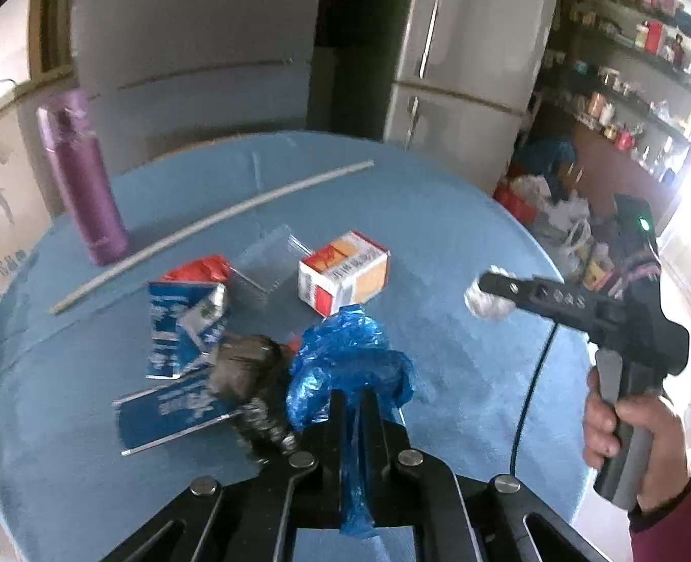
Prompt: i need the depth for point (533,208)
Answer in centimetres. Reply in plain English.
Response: Seen from the camera, point (533,208) lies at a depth of 108.7 centimetres.

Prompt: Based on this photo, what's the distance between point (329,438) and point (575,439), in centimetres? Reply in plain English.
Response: Measured in 3D, the distance from point (329,438) to point (575,439) is 30.3 centimetres.

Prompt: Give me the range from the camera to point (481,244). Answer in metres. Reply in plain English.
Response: Seen from the camera, point (481,244) lies at a depth of 0.423 metres.

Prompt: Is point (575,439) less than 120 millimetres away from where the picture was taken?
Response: Nope

